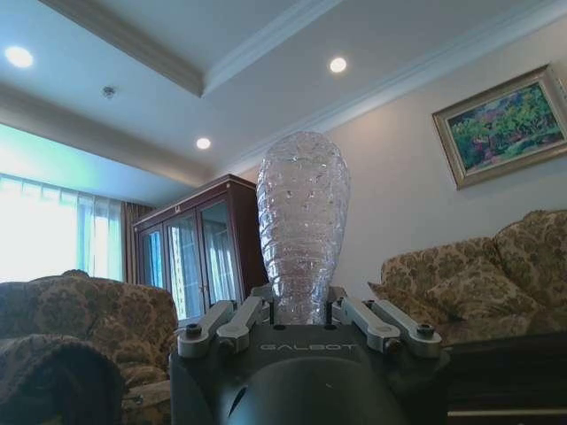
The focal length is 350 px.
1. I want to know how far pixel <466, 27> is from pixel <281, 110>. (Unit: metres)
1.60
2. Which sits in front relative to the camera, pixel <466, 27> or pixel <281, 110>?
pixel <466, 27>
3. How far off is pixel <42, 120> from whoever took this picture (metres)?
2.71
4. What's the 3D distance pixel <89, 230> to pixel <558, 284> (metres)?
4.03
